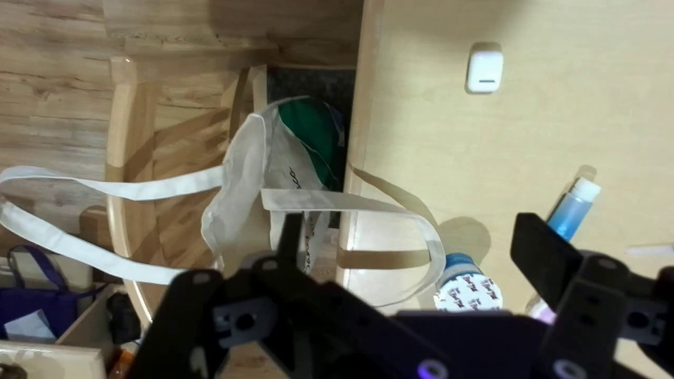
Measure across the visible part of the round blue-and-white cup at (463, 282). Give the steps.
Actual size ≈ 8.3 cm
Opposite edges: (438, 282), (494, 282)
Size in pixels = 494 − 438 = 56 px
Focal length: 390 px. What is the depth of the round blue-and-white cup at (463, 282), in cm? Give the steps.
Depth = focal length × actual size ÷ size in pixels = 390 × 8.3 ÷ 56 = 57.8 cm
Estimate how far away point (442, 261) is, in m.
0.630
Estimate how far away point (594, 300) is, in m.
0.093
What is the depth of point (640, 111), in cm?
54.5
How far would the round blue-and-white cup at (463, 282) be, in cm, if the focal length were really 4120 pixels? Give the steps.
Depth = focal length × actual size ÷ size in pixels = 4120 × 8.3 ÷ 56 = 610.6 cm
